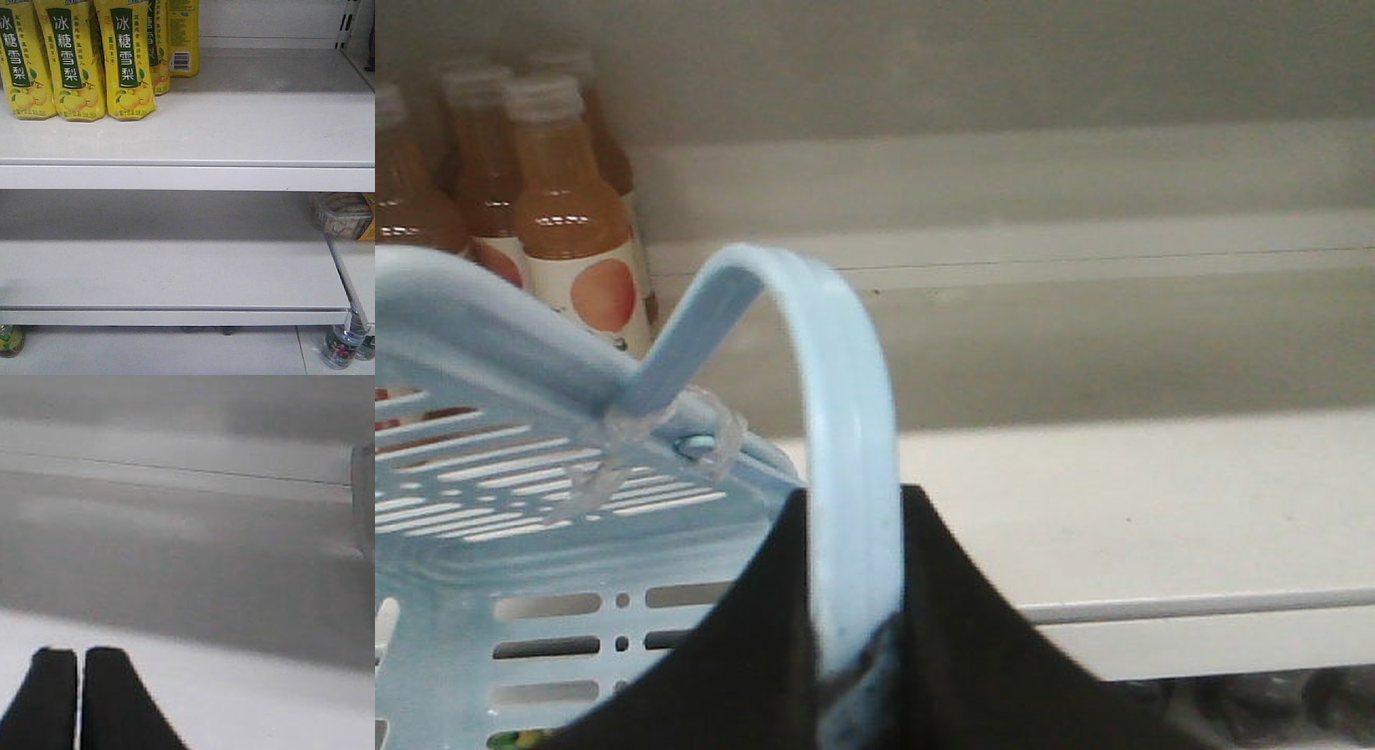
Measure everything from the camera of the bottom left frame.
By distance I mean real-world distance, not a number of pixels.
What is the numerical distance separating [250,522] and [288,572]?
73 mm

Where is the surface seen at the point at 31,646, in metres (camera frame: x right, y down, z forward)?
(-0.100, 0.054, 0.509)

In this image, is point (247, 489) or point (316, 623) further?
point (247, 489)

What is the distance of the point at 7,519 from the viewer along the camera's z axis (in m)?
0.653

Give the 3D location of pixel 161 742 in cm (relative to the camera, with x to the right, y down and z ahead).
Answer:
(-0.3, 2.0, 9.1)

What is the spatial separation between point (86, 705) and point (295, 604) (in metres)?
0.454

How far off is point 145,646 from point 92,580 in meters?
0.087

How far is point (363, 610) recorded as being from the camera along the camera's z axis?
538 mm

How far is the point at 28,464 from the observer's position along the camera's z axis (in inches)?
28.29

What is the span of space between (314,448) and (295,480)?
0.107 ft

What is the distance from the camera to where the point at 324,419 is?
2.039 feet

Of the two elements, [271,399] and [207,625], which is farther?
[271,399]

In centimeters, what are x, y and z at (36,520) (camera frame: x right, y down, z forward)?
(-12.5, -3.4, 64.9)

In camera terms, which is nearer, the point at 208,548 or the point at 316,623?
the point at 316,623

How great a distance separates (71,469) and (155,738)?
2.076 feet

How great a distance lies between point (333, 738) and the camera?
1.449 ft

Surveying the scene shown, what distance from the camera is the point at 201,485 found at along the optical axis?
2.228 feet

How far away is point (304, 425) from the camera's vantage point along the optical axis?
0.628m

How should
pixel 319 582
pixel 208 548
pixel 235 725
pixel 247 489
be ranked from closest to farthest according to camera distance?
pixel 235 725, pixel 319 582, pixel 208 548, pixel 247 489

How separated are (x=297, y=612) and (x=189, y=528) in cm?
12.9

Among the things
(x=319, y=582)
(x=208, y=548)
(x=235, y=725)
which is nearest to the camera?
(x=235, y=725)

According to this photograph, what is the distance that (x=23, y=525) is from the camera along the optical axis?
642mm

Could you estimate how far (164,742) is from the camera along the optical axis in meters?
0.091
